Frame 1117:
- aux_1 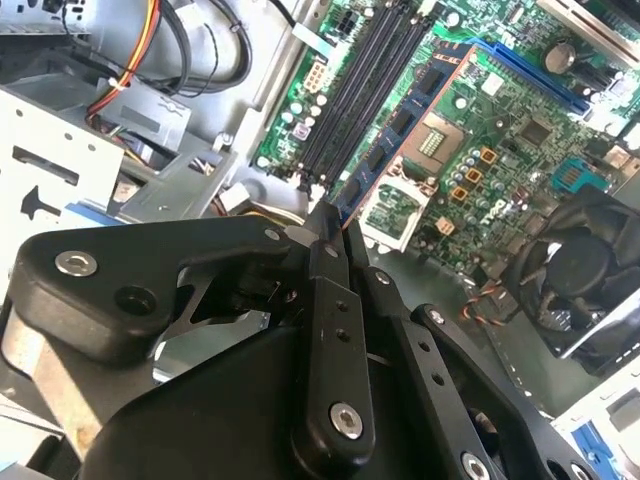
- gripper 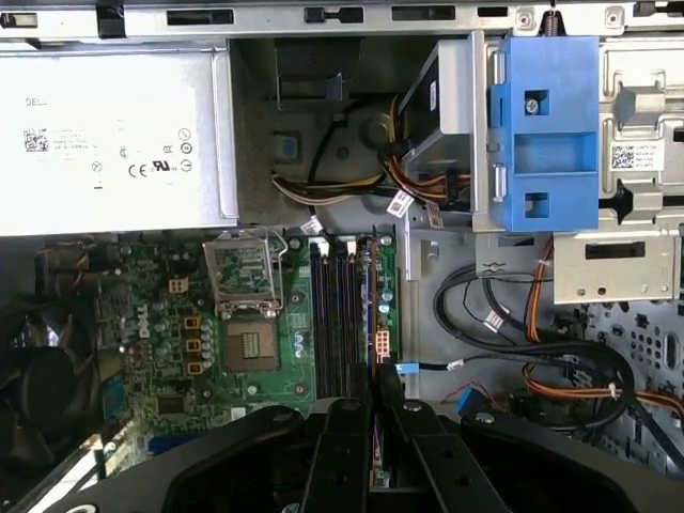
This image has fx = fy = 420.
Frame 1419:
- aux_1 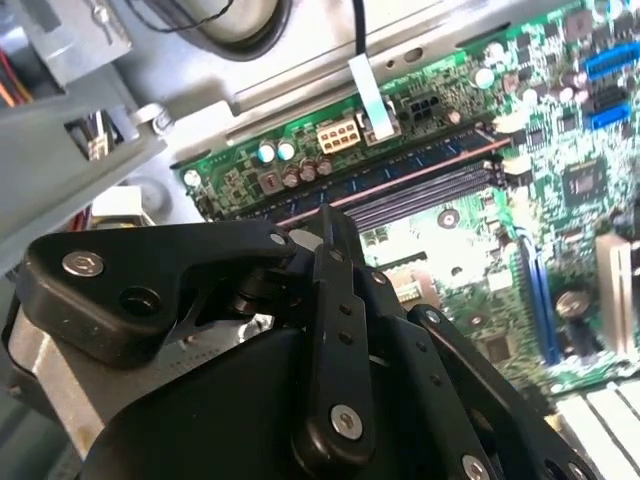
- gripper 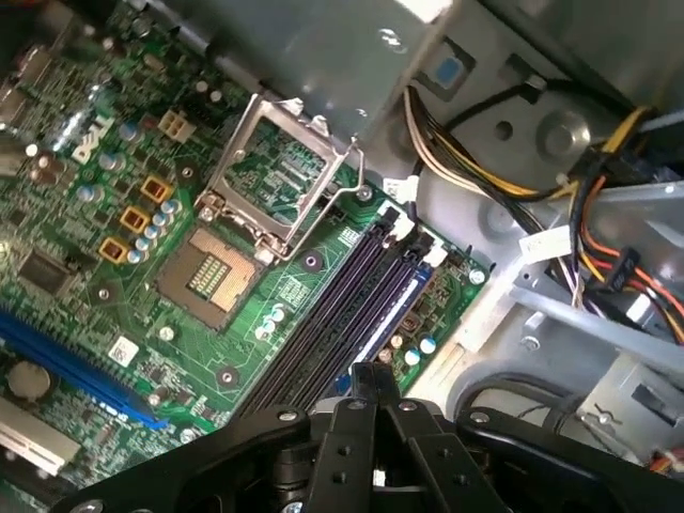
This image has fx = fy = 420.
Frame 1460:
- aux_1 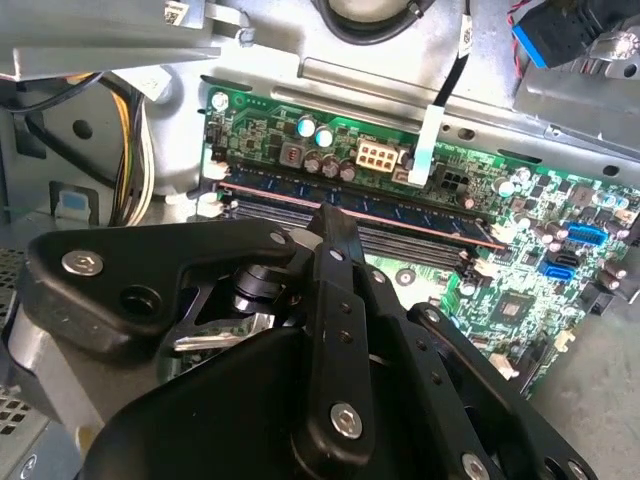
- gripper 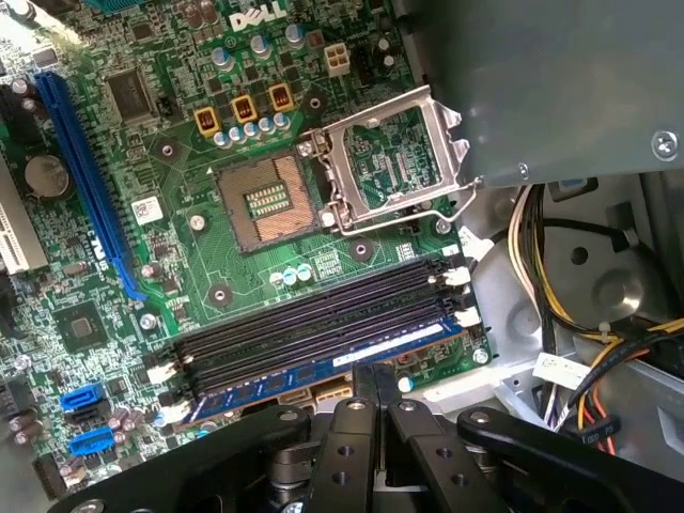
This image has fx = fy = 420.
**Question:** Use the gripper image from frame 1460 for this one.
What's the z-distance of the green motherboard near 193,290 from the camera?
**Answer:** 21.2 centimeters

